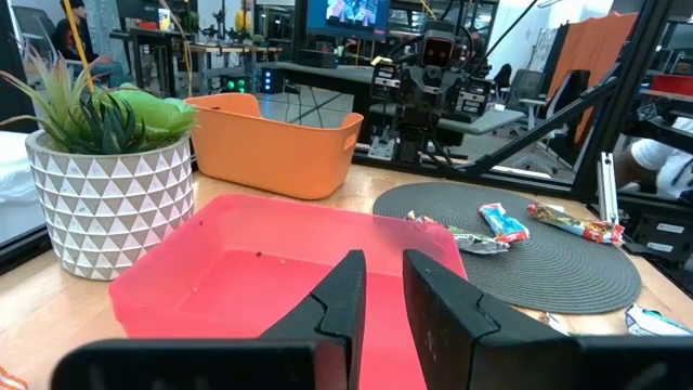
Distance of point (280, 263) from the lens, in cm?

39.3 cm

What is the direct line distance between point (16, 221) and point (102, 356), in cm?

51.3 cm

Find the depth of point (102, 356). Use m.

0.036 m

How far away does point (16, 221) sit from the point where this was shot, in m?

0.401 m

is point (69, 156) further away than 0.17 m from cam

yep

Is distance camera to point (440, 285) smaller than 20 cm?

yep

